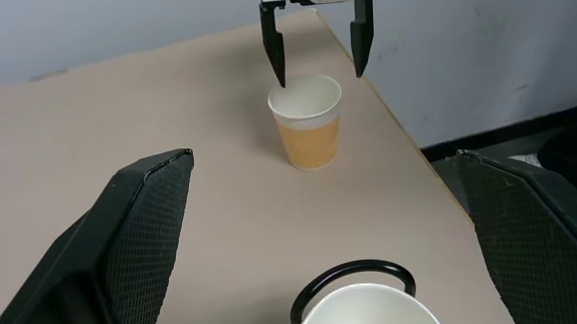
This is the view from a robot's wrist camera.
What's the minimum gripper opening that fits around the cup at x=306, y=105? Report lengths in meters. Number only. 0.059
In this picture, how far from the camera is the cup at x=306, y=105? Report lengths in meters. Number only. 0.411
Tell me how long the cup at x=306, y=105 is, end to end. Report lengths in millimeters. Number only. 96
